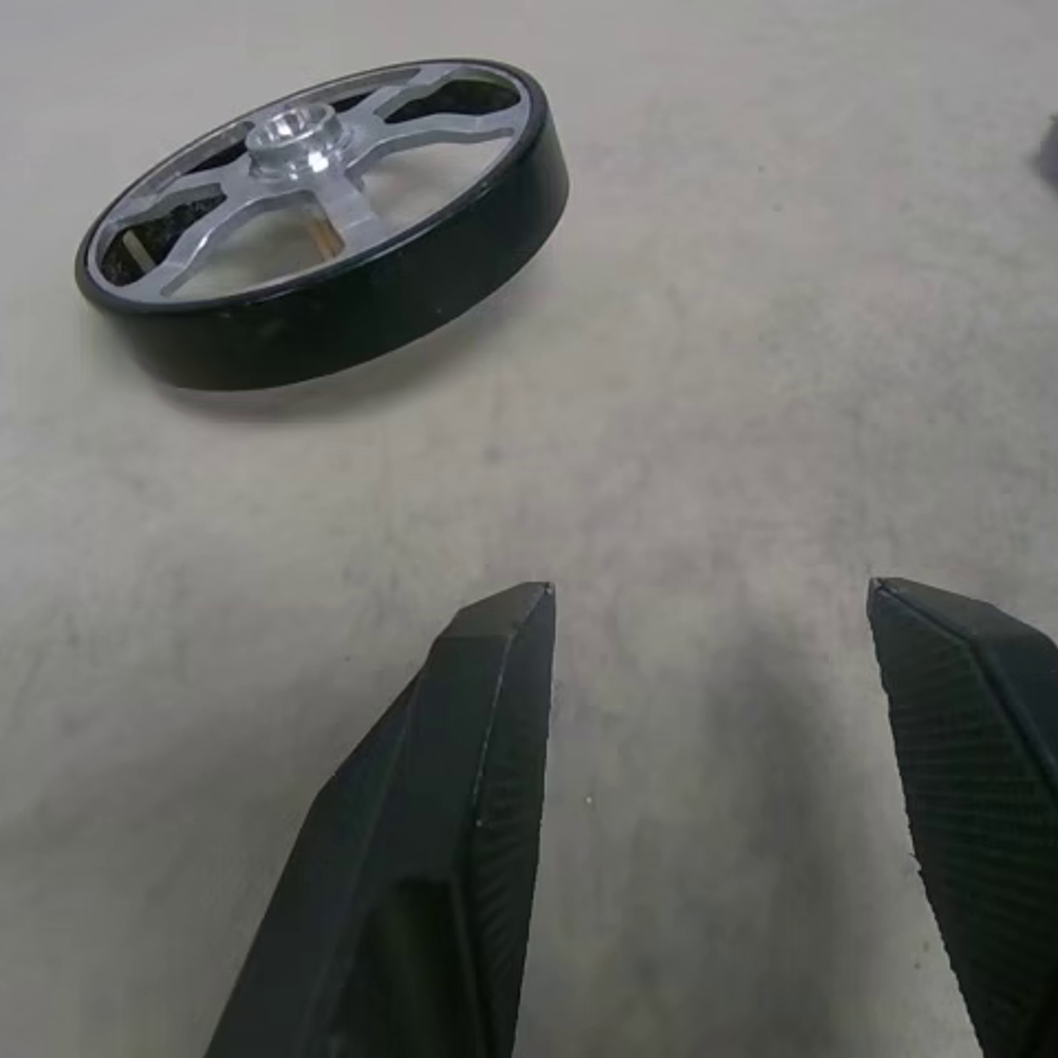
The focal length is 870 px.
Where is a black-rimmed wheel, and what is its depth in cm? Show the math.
Location: (375, 281)
Opposite edges: (114, 319), (554, 131)
Size in the image = sqrt((554 - 114)**2 + (319 - 131)**2) = 478 px
Actual size ~ 7.9 cm
Distance from the camera = focal length * actual size / size in the image = 870 * 7.9 / 478 = 14.4 cm
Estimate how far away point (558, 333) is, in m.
0.17
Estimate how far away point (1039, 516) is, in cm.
14.1
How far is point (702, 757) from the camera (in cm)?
11.4
